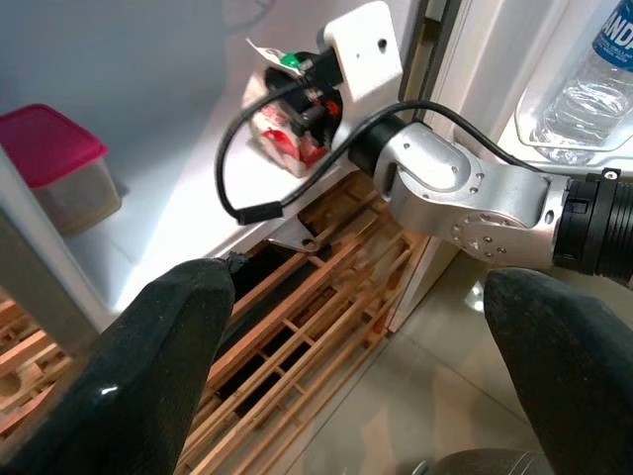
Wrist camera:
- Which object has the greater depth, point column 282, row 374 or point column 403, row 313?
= point column 403, row 313
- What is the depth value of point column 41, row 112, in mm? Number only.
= 320
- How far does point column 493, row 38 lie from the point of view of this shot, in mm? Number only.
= 339
